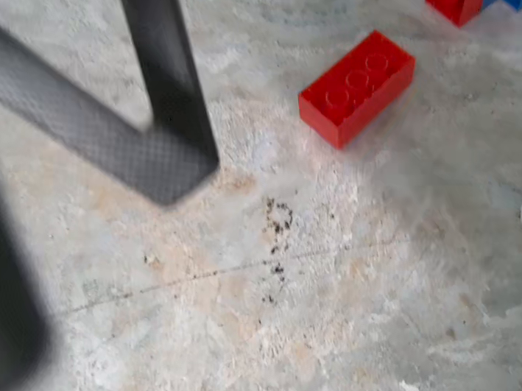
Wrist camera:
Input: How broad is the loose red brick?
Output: To fit around the loose red brick, the fingers should spread 3.8 cm.
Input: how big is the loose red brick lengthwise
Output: In the real world, the longest dimension of the loose red brick is about 7.2 cm.
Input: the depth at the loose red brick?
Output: The loose red brick has a depth from the camera of 28.6 cm.
